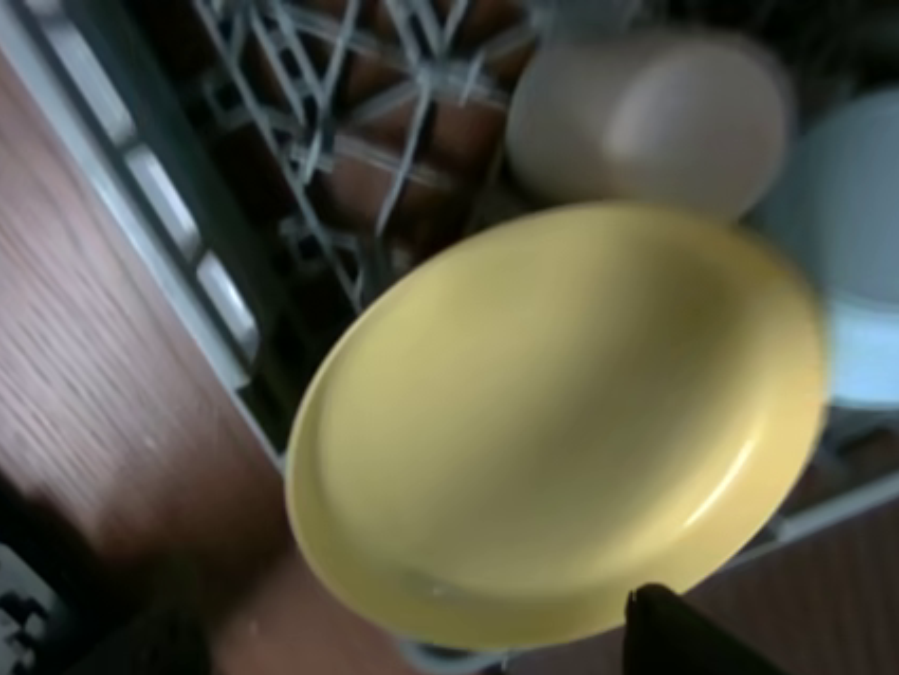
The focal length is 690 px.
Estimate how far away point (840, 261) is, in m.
0.228
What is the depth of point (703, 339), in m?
0.231
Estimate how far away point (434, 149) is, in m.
0.289
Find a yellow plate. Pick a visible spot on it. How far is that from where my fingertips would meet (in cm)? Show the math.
Where the fingertips would meet: pixel (397, 626), depth ~ 9.5 cm
Yellow plate: pixel (561, 413), depth ~ 24.4 cm
Ahead = object depth - fingertip depth = 24.4 - 9.5 = 14.9 cm
Right of the fingertips ~ 5.7 cm
Down from the fingertips ~ -2.3 cm
Straight-line distance = sqrt(ahead**2 + right**2 + down**2) = sqrt(14.9**2 + 5.7**2 + (-2.3)**2) = 16.1 cm
